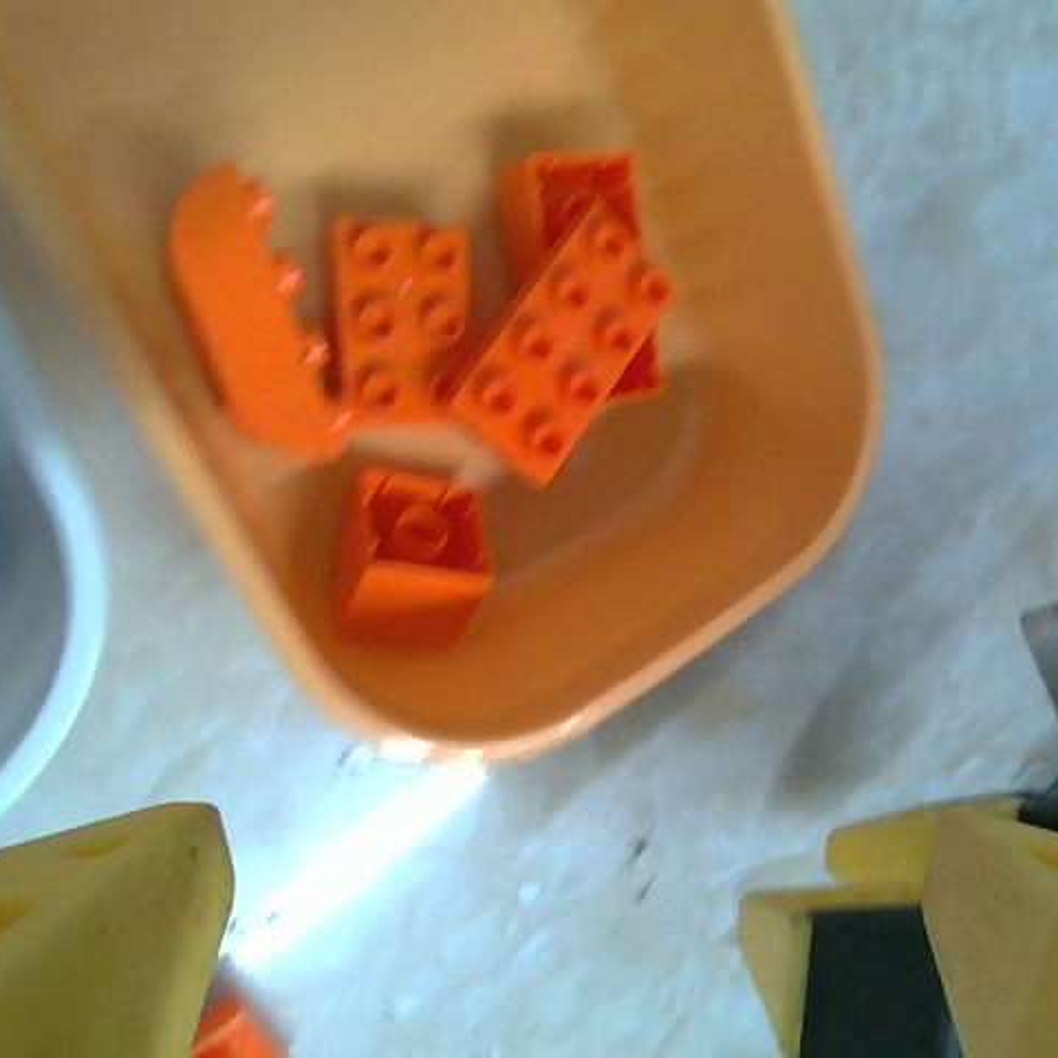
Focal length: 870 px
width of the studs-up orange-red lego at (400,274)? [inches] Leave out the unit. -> 1.2
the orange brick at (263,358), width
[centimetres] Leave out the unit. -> 2.1
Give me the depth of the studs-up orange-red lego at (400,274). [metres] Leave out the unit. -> 0.204
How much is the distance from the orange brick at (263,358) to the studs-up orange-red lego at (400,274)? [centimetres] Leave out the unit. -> 4.1
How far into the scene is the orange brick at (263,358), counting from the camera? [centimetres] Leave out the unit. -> 18.2
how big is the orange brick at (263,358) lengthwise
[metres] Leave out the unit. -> 0.059
